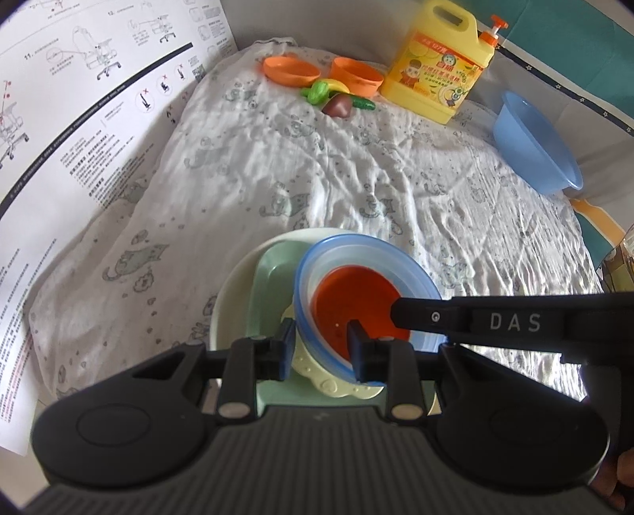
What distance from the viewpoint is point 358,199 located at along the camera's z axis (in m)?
0.303

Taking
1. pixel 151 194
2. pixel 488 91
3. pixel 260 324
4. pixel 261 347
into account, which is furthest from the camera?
pixel 488 91

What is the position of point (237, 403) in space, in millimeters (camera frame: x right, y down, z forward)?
(-20, 36, 63)

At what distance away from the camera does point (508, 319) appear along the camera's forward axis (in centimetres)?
8.6

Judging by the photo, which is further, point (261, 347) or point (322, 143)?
point (322, 143)

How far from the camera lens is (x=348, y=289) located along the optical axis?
0.172m

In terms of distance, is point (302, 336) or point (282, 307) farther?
point (282, 307)

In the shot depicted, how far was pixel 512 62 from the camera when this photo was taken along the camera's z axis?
0.463 meters

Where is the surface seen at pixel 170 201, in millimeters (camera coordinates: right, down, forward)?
(-136, -48, 241)

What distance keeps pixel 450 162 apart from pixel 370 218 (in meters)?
0.224

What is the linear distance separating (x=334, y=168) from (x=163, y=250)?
200mm

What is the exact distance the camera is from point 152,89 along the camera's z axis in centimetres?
29.2

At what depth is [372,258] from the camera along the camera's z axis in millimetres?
188

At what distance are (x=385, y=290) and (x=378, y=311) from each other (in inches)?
0.57

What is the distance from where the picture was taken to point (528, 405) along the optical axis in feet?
0.171

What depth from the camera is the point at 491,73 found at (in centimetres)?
51.2

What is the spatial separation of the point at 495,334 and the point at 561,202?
699 millimetres

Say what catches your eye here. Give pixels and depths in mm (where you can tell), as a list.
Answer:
- wrinkled cat-print cloth (356,166): 332 mm
- yellow detergent jug (436,67): 397 mm
- blue-rimmed clear bowl (420,277)
- blue basin (535,142): 409 mm
- cream round plate (230,301): 191 mm
- pale green square plate (273,273): 220 mm
